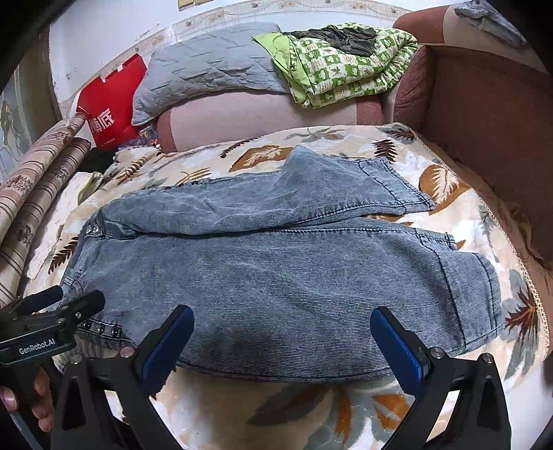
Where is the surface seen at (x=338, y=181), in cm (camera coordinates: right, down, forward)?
(7.5, -8.0, 25.9)

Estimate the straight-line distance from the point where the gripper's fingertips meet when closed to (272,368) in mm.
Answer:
65

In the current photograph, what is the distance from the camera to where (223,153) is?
500 millimetres

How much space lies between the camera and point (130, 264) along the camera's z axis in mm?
248

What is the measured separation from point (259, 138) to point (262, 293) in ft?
1.66

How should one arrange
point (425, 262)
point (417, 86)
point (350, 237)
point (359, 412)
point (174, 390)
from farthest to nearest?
point (417, 86) > point (350, 237) > point (425, 262) > point (174, 390) > point (359, 412)

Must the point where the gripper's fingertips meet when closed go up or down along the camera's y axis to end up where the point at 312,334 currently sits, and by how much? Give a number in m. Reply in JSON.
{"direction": "down", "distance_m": 0.039}

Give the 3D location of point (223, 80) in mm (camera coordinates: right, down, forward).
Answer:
(-175, -504, 496)

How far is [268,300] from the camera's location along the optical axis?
19.3 cm

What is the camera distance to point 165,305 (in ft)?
0.65

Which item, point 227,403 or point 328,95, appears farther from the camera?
point 328,95

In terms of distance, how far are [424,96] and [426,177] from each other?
0.44m

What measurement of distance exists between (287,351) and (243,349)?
0.04 meters

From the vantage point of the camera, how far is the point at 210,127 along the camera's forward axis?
0.59m

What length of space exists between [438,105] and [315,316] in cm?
72.2

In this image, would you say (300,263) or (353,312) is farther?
(300,263)

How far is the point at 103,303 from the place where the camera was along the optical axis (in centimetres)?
13.3

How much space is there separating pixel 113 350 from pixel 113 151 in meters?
0.86

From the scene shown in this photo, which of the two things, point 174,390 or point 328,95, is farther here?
point 328,95

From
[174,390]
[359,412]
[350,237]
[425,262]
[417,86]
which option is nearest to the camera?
[359,412]

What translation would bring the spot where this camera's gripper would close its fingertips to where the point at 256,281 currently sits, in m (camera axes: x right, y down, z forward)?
(-0.024, 0.001, 0.082)

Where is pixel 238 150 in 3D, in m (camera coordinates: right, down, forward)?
(-0.105, -0.234, 0.494)

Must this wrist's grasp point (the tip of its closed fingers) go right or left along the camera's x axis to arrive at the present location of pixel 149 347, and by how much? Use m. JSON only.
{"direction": "left", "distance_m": 0.054}

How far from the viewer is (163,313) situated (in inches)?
7.50

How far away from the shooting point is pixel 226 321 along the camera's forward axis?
0.598ft

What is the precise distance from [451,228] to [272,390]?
0.983ft

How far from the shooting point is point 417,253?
0.607 feet
